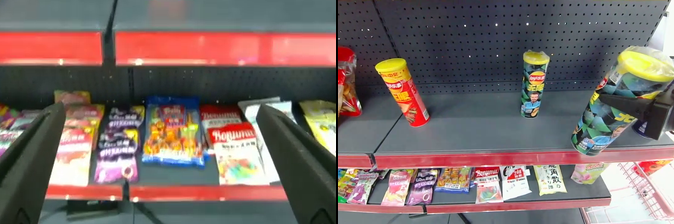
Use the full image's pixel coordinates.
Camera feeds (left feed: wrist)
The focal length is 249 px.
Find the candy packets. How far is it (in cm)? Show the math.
Position in the image: (166, 130)
Opposite edges: (145, 128), (202, 133)
Apparent size = sqrt((202 - 145)^2 + (133 - 128)^2) = 57 px
Real size ≈ 15.7 cm
Distance from the camera = focal length * real size / apparent size = 249 * 15.7 / 57 = 68.6 cm
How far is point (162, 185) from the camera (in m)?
0.62
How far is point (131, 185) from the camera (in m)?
0.62
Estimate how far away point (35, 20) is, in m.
0.32
